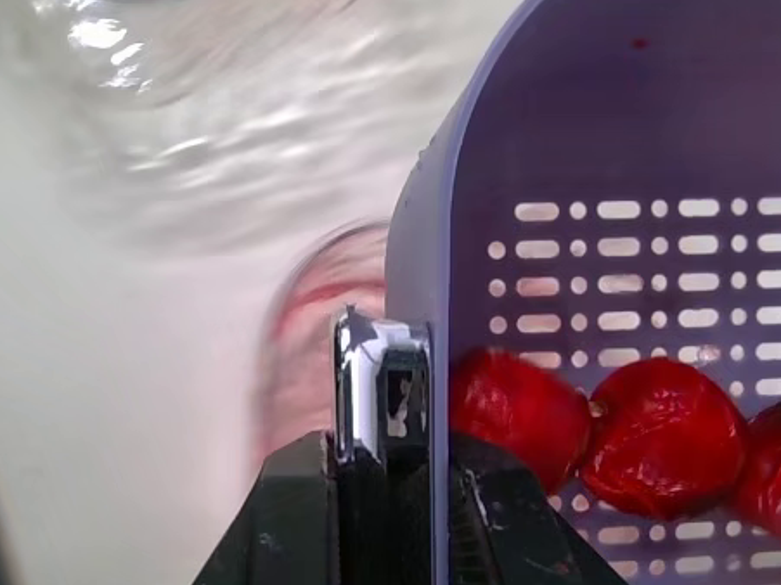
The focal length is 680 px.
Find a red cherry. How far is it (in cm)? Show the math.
Position in the image: (667, 447)
Endpoints: (654, 516), (677, 362)
Size in pixels = √((677 - 654)² + (516 - 362)²) = 156 px
True size ≈ 3.0 cm
Depth = focal length × true size / size in pixels = 680 × 3.0 / 156 = 13.1 cm
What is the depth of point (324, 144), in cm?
25.9
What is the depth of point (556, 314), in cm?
13.7
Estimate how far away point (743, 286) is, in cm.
14.1
